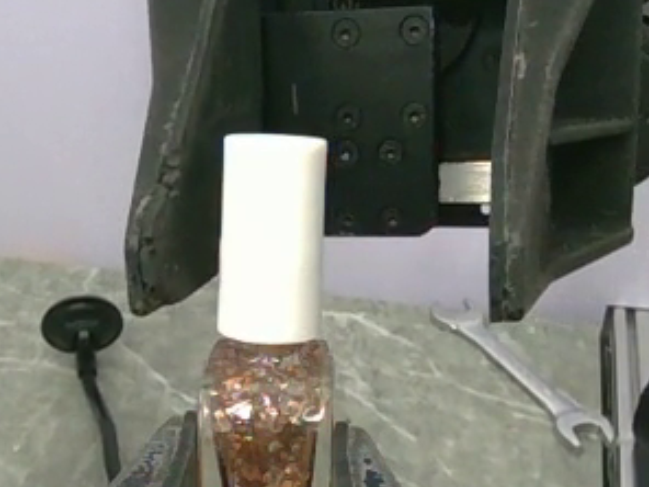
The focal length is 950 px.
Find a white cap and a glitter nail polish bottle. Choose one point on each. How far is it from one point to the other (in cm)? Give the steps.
White cap: pixel (272, 163), depth ≈ 13.8 cm
Glitter nail polish bottle: pixel (266, 393), depth ≈ 13.7 cm
Difference in the image plane ≈ 3.3 cm
Depth difference = 13.8 - 13.7 = 0.1 cm
Distance = √(difference in the image plane² + depth difference²) = √(3.3² + 0.1²) = 3.3 cm
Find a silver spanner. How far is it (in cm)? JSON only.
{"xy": [468, 325], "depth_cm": 84.7}
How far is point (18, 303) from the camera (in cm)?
88.5
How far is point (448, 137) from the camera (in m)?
0.215
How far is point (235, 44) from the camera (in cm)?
17.8
